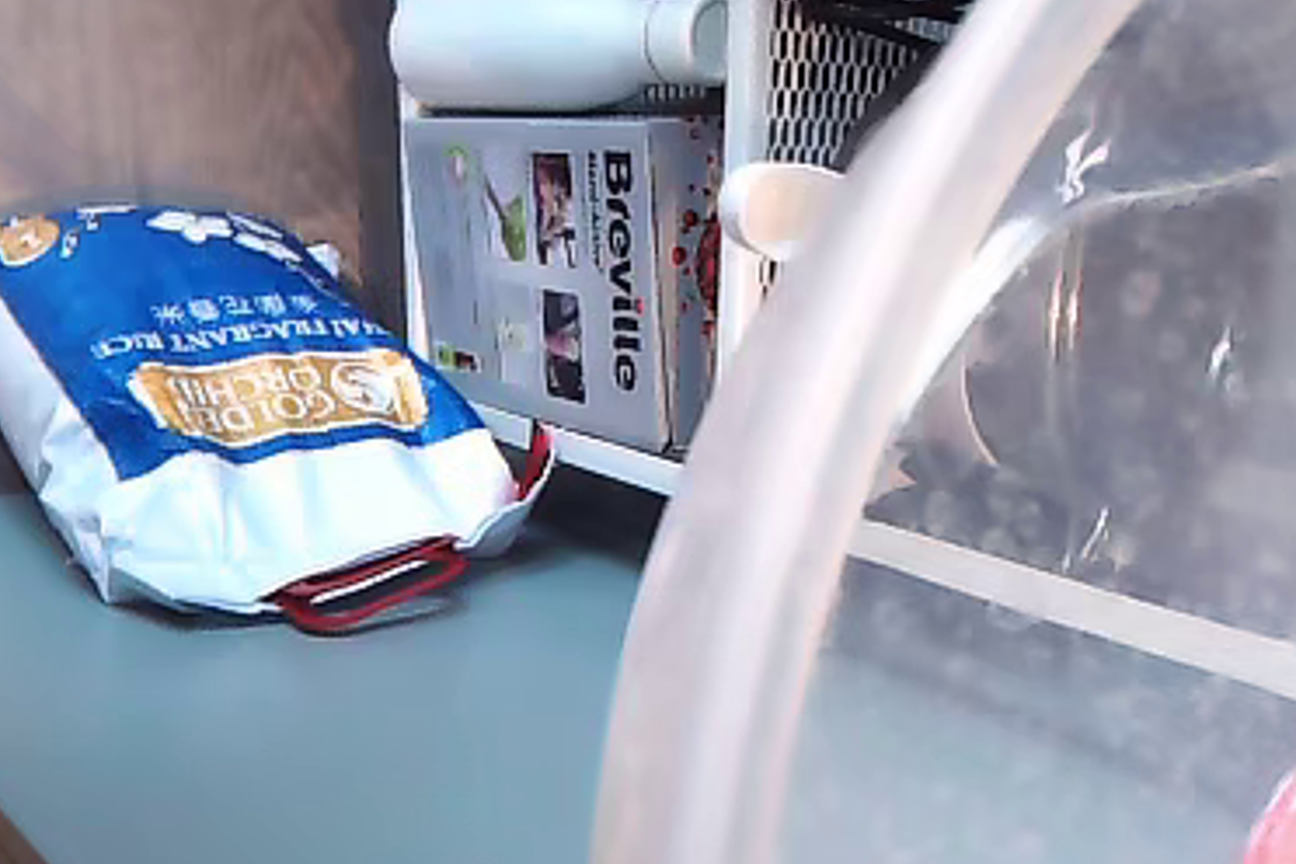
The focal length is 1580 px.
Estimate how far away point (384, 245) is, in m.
1.193
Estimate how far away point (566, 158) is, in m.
0.879
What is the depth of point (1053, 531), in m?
0.182
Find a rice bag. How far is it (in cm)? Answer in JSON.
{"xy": [231, 447], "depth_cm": 87.1}
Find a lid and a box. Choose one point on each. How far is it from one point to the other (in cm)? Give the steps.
Lid: pixel (1189, 684), depth ≈ 18.7 cm
Box: pixel (562, 231), depth ≈ 89.7 cm
Difference in the image plane ≈ 27.2 cm
Depth difference = 89.7 − 18.7 = 71.0 cm
Total distance = √(difference in the image plane² + depth difference²) = √(27.2² + 71.0²) = 76.0 cm
